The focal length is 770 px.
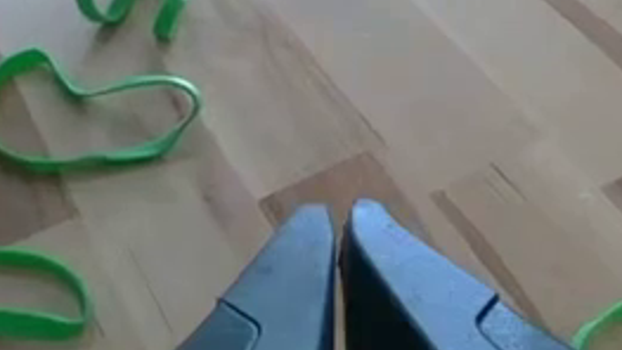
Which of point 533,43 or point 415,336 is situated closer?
point 415,336

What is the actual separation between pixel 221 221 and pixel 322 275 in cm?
12.9

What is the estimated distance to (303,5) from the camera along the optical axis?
0.860 ft

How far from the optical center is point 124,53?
240 millimetres

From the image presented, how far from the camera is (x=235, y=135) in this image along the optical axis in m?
0.226

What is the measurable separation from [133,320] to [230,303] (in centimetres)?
12.2

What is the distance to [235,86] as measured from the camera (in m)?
0.237

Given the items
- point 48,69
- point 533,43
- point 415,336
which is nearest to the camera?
point 415,336

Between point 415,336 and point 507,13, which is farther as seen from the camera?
point 507,13

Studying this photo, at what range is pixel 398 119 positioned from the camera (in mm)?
236

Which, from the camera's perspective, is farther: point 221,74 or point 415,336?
point 221,74

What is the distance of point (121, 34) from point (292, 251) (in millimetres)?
177

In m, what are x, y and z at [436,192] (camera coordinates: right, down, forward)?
(0.035, 0.005, 0.221)

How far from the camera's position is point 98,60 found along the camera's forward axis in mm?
238

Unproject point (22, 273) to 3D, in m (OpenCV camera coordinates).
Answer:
(-0.073, 0.024, 0.192)

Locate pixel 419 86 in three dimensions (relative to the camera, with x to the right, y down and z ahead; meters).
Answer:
(0.034, -0.028, 0.244)

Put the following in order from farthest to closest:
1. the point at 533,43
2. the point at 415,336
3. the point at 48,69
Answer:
1. the point at 533,43
2. the point at 48,69
3. the point at 415,336

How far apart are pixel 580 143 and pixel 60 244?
154 millimetres

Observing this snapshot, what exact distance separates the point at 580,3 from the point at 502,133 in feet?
0.244

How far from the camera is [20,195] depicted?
206 mm

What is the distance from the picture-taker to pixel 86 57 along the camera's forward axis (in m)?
0.238

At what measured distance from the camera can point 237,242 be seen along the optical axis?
205mm

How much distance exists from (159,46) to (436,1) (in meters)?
0.098
